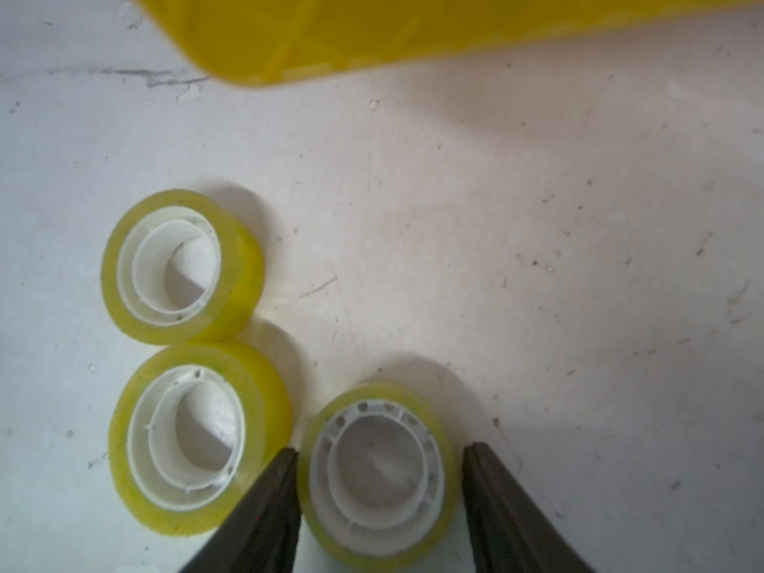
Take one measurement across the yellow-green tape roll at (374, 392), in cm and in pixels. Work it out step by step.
Real size: about 4.2 cm
Edge pixels: (302, 511), (450, 444)
Apparent size = sqrt((450 - 302)^2 + (511 - 444)^2) = 162 px
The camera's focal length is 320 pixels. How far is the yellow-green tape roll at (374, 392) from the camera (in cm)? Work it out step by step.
Distance from the camera = focal length * real size / apparent size = 320 * 4.2 / 162 = 8.3 cm
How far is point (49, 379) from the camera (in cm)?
11.7
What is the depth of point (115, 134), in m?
0.132
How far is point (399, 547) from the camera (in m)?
0.081
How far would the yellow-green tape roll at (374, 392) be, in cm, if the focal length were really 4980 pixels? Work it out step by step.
Distance from the camera = focal length * real size / apparent size = 4980 * 4.2 / 162 = 129.1 cm
